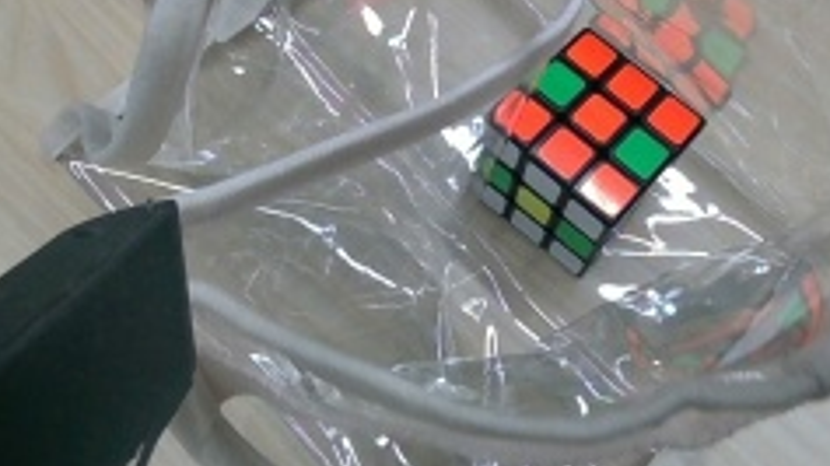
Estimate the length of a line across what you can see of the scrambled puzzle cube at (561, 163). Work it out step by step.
Physical size ≈ 7.4 cm
Endpoints: (514, 222), (640, 67)
Size in the image = sqrt((640 - 514)^2 + (222 - 67)^2) = 200 px
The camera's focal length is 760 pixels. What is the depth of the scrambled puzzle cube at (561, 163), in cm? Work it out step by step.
Distance from the camera = focal length * physical size / size in the image = 760 * 7.4 / 200 = 28.1 cm
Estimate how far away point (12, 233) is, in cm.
27.6
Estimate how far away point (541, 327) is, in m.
0.284
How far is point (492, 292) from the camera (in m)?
0.288
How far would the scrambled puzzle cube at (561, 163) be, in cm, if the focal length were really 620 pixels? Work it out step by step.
Distance from the camera = focal length * physical size / size in the image = 620 * 7.4 / 200 = 22.9 cm
